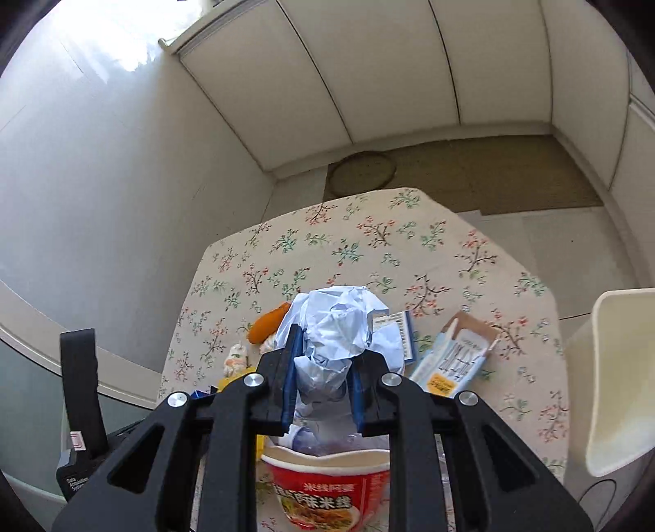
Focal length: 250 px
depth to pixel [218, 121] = 75.0 centimetres
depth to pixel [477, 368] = 18.2 centimetres
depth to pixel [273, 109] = 73.8 centimetres
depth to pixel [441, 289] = 26.9 centimetres
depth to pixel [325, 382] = 8.6 centimetres
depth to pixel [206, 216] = 71.3 centimetres
